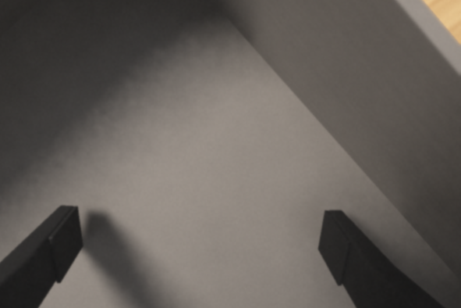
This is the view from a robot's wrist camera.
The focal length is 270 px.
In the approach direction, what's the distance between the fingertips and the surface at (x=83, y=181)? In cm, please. Approximately 0.9 cm
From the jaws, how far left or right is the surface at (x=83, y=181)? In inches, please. 1.5 in left
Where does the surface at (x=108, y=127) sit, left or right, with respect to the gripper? Left
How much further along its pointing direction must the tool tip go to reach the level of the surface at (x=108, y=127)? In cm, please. Approximately 1.3 cm
